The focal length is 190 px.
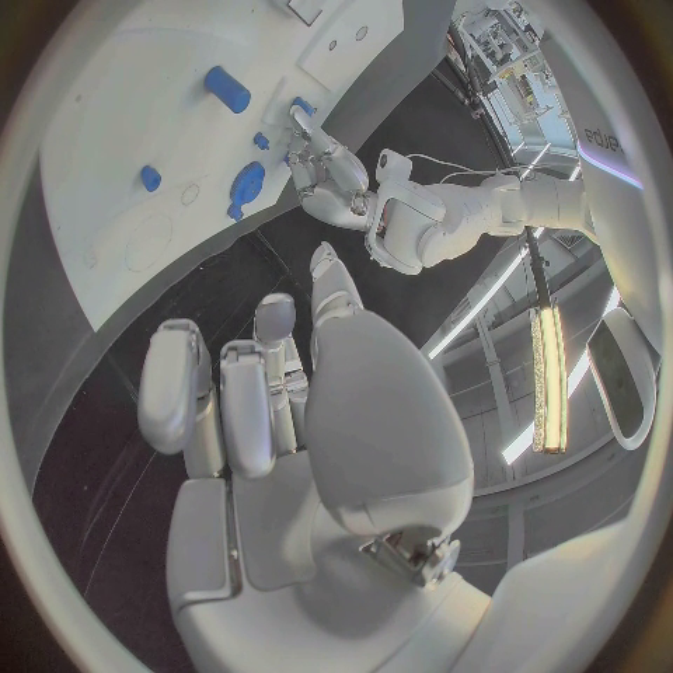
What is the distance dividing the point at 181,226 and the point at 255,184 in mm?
116

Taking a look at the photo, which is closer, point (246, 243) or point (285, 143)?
point (285, 143)

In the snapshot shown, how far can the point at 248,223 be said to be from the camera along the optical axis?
349 millimetres

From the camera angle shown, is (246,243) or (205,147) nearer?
(205,147)

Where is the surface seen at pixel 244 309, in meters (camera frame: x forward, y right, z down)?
(0.765, -0.370, -0.095)

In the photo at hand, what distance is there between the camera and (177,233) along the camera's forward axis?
0.174m

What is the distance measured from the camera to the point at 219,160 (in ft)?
0.507

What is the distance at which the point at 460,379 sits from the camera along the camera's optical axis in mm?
2510

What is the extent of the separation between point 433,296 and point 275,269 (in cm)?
103.5

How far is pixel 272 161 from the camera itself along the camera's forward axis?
0.250 meters

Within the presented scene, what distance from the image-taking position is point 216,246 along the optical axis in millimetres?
292

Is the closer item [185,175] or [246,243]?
[185,175]

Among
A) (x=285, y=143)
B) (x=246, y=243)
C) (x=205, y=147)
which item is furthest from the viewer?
(x=246, y=243)

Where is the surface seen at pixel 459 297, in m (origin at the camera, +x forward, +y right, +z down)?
(1.189, 0.949, -0.228)

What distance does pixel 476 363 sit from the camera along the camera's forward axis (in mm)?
2403

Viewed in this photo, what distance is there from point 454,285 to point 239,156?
1.409 m

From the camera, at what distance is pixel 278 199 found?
1.286 ft

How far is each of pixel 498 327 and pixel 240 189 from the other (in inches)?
143.06

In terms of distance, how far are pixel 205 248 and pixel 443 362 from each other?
3237mm

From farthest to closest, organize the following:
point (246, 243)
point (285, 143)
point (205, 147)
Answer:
point (246, 243), point (285, 143), point (205, 147)

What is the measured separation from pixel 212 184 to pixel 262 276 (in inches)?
26.00

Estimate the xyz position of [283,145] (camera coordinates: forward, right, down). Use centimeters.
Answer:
(23.5, -7.3, -24.3)

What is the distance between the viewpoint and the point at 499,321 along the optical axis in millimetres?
2442
